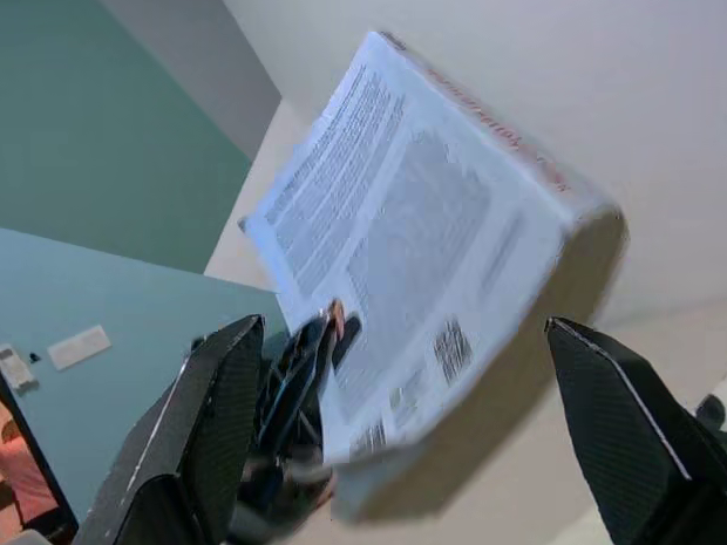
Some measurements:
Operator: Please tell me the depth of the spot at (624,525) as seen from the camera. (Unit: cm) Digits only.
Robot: 8.0
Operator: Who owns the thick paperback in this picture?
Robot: I can't tell from the photo who owns it.
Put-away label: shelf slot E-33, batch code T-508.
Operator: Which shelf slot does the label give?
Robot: The label gives shelf slot E-33.
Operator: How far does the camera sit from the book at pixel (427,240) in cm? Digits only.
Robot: 19.9
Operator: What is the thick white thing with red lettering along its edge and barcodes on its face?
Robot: It looks like a thick book, seen from its back cover.
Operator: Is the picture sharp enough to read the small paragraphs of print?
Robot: No, the image is too blurry to make out the small print.
